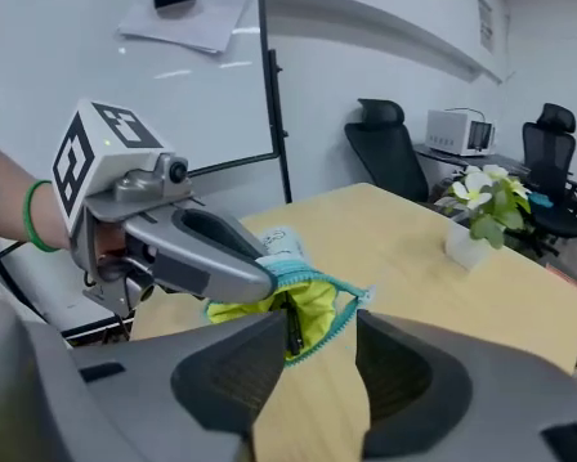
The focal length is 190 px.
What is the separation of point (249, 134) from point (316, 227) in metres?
0.363

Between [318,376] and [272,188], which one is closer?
[318,376]

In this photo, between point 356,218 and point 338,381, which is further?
point 356,218

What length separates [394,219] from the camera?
36.8 cm

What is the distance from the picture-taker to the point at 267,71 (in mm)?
463

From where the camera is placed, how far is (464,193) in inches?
7.18

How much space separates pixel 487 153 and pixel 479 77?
3.910 feet

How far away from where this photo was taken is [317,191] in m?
1.069

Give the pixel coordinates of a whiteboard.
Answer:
[130,52]

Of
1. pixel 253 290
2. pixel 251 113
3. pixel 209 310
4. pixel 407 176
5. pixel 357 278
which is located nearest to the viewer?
pixel 253 290

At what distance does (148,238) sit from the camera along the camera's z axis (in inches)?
4.28

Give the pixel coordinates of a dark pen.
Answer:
[290, 326]

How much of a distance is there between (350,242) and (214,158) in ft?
1.494

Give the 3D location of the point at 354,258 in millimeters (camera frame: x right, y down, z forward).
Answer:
(106, 45, 300)

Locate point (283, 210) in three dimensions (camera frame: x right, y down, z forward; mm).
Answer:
(-12, -52, 493)

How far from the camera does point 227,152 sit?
0.550 meters

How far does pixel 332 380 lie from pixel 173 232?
188mm

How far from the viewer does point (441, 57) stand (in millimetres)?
836

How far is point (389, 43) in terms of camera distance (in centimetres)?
72.8
